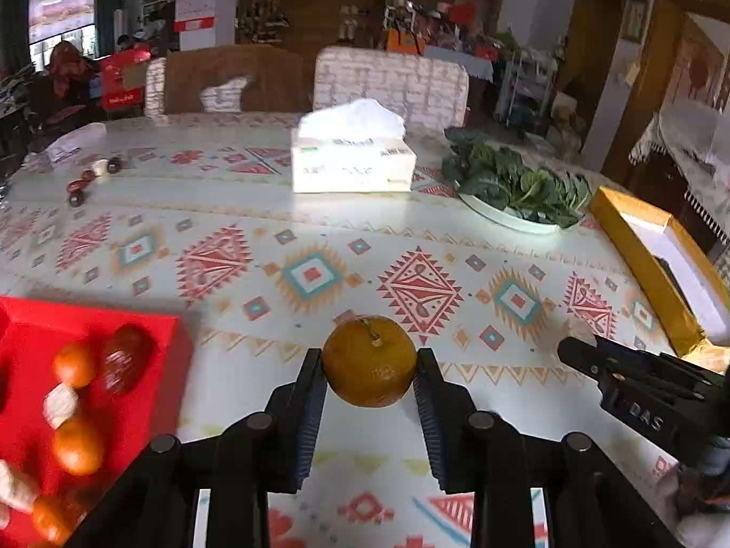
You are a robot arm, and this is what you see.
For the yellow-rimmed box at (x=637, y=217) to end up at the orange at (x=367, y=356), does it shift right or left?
left
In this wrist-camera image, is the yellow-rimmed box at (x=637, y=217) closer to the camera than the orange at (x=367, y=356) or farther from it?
farther
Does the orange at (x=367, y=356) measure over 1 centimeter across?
yes
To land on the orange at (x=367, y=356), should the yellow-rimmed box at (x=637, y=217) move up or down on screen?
down
